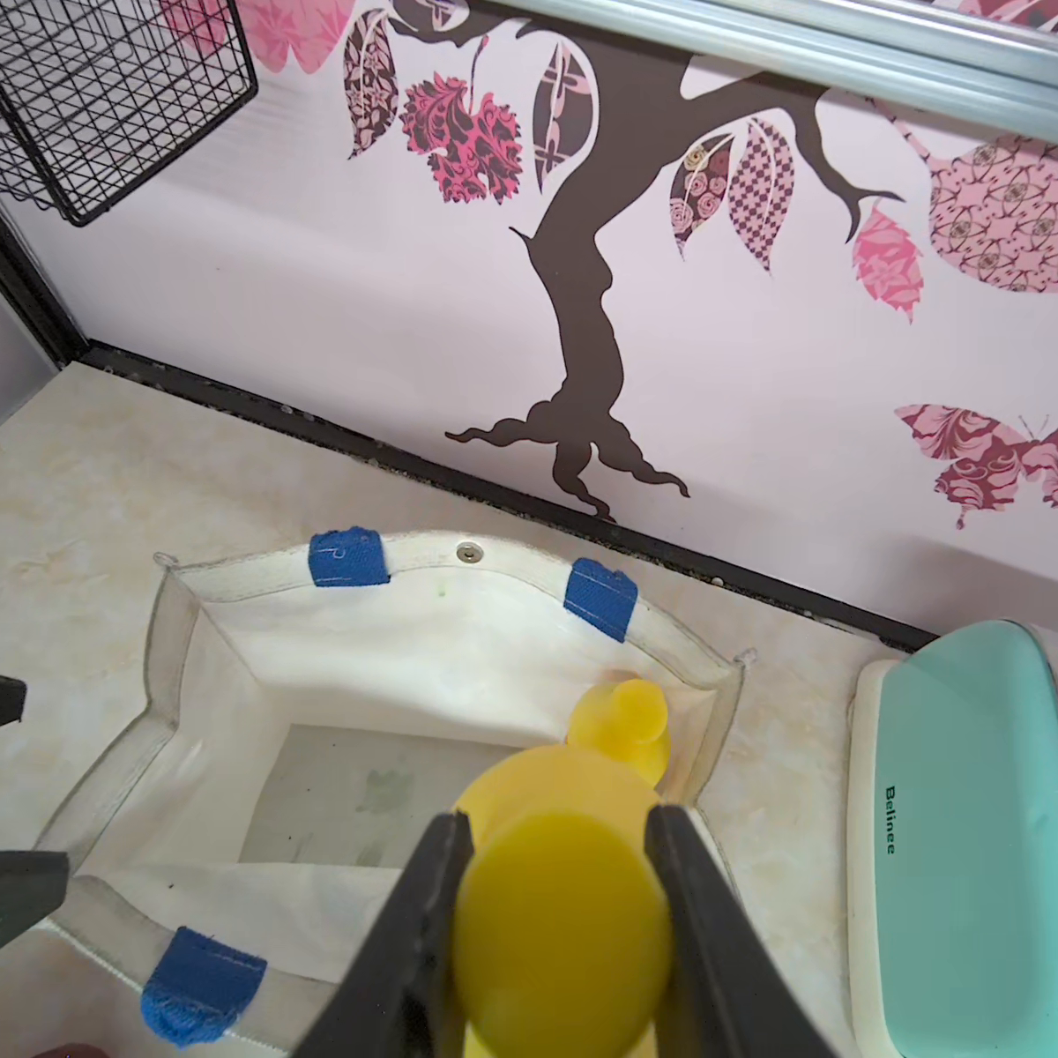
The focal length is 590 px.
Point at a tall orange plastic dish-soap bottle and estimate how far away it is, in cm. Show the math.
Position in the image: (562, 916)
Edges: (467, 868), (651, 868)
Span in the image = 651 - 467 = 184 px
Real span ~ 2.3 cm
Distance = focal length * real span / span in the image = 590 * 2.3 / 184 = 7.4 cm
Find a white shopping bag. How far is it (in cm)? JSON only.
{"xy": [362, 663], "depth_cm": 41.0}
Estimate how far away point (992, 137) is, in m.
0.313
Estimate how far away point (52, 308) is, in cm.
63.7
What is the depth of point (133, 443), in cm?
60.1
